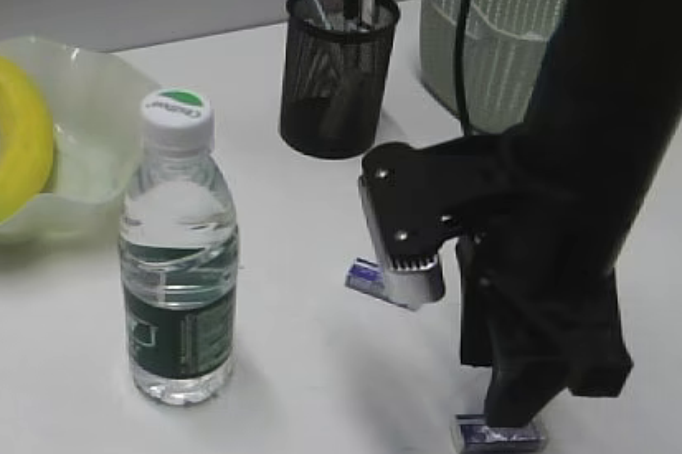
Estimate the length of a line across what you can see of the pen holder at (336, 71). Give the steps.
Actual size ~ 7.4 cm
Edge pixels: (284, 68), (385, 74)
Size in pixels = sqrt((385 - 284)**2 + (74 - 68)**2) = 101 px
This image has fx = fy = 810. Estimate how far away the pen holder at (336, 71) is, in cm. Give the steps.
Distance = focal length * actual size / size in pixels = 810 * 7.4 / 101 = 59.3 cm
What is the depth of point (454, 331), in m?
0.506
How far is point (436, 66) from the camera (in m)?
0.682
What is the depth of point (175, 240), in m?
0.367
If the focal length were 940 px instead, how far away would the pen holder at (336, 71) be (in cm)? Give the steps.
Distance = focal length * actual size / size in pixels = 940 * 7.4 / 101 = 68.9 cm
